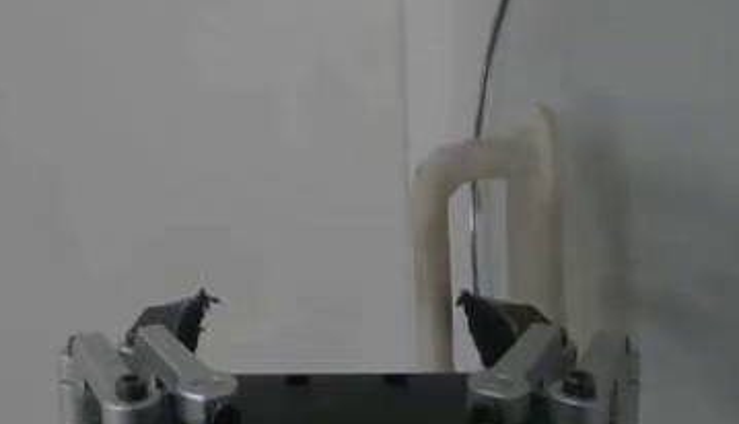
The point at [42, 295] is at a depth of 50.4 cm.
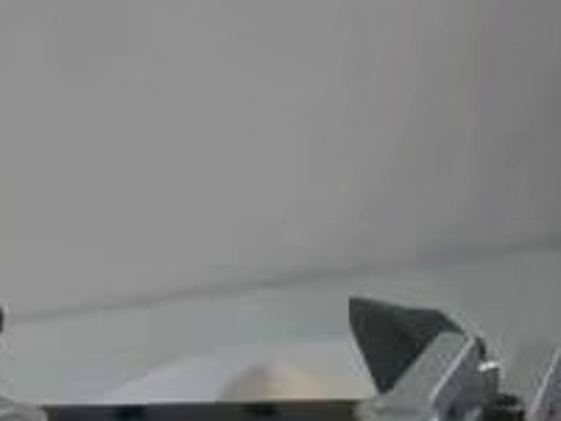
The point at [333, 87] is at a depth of 74.1 cm.
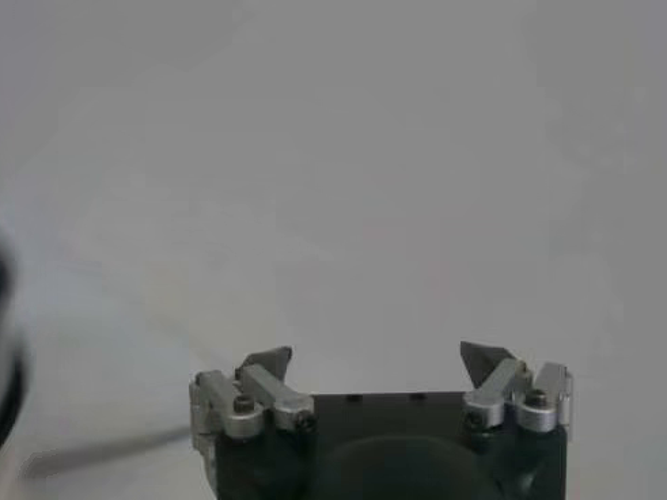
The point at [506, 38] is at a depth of 33.6 cm.
